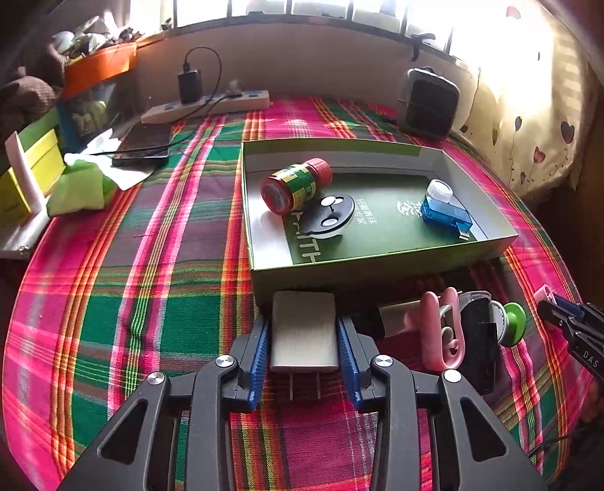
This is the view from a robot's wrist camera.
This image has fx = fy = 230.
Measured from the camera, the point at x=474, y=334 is 10.3 centimeters away.
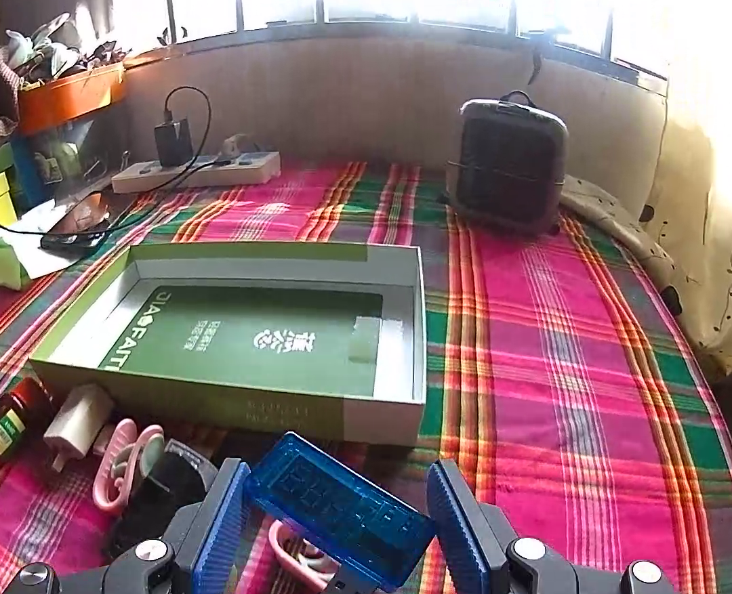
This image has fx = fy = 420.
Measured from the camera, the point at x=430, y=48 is 51.7 centimeters away.
